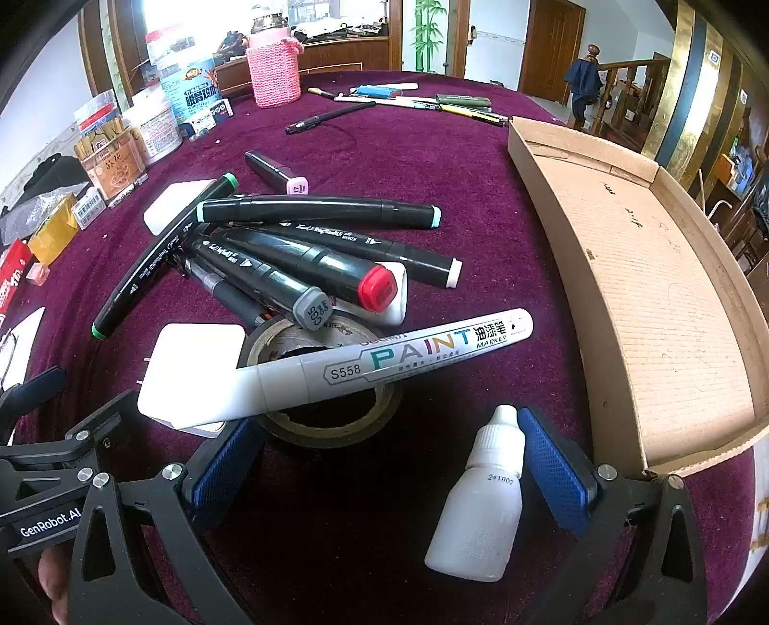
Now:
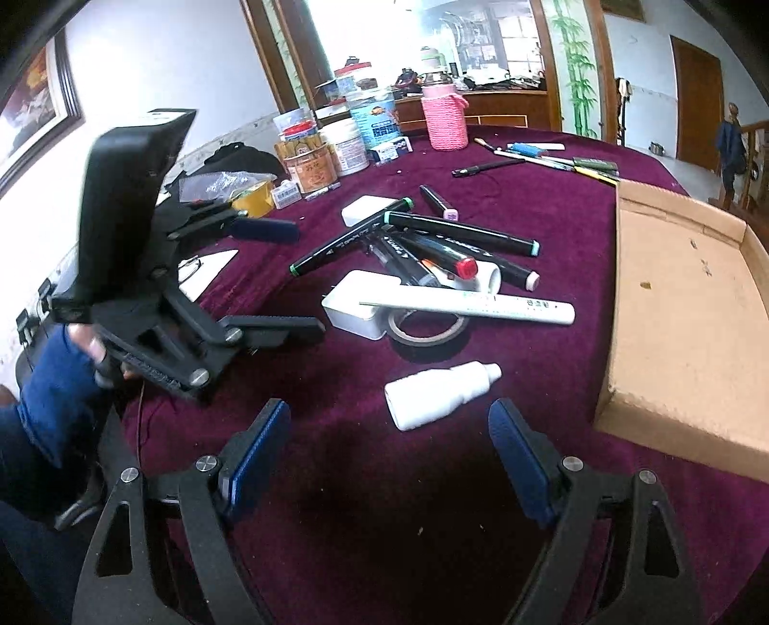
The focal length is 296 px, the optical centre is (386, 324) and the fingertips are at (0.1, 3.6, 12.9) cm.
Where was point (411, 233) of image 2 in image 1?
[240, 229]
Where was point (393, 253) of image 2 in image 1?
[223, 266]
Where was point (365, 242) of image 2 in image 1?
[178, 257]
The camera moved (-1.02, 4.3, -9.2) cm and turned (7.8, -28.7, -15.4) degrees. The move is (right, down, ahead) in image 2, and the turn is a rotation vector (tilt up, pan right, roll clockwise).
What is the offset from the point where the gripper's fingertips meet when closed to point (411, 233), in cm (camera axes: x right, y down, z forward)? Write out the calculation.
In image 1: (240, 229)
Lens distortion: too large to triangulate
Estimated depth: about 26.2 cm
Right of the camera: about 2.3 cm
Down from the camera: about -8.4 cm
From the fingertips = (right, down, depth) - fingertips = (2.3, -8.4, 26.2) - (0.1, 3.6, 12.9) = (2.2, -12.0, 13.3) cm
Between the fingers? no
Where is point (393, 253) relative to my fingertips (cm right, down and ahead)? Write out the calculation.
In image 1: (223, 266)
Lens distortion: large, but it mostly cancels out here
With the camera's turn undone = (223, 266) rotated by (-7.8, 28.7, 15.4) degrees = (398, 294)
Parallax in y = 294 - 253 = 41 px
Pixels from centre = 294 - 324 = -30 px
Depth = (focal length * move down - pixels from centre * move ahead) / parallax = (296 * 4.3 - (-30) * (-9.2)) / 41 = (1272.8 - 276) / 41 = 996.8 / 41 = 24.3 cm
Right of the camera: about 0.6 cm
Down from the camera: about -6.0 cm
From the fingertips = (right, down, depth) - fingertips = (0.6, -6.0, 24.3) - (0.1, 3.6, 12.9) = (0.5, -9.6, 11.4) cm
Between the fingers? no
